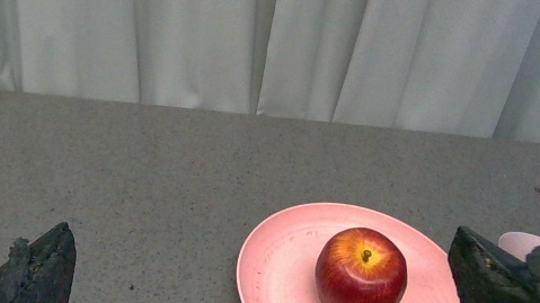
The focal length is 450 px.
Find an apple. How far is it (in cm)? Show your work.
Location: (361, 269)
Endpoints: (319, 255), (402, 296)
Size in the image = √((402 - 319)² + (296 - 255)²) = 93 px
True size ≈ 7.5 cm
Depth = focal length · true size / size in the image = 450 · 7.5 / 93 = 36.3 cm
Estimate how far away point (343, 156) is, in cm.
66.5
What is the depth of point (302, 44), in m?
0.68
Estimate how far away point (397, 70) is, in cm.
68.1
